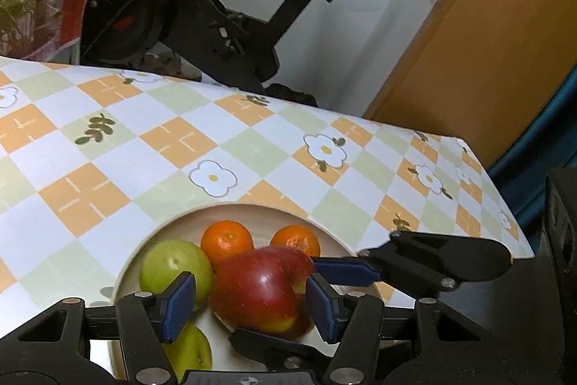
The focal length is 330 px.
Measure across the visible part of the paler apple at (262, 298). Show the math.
Physical span: about 4.4 cm
Opposite edges: (256, 330), (274, 246)
Apparent span = sqrt((274 - 256)^2 + (330 - 246)^2) = 86 px
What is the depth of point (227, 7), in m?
1.064
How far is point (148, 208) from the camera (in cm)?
24.7
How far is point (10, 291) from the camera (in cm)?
16.7
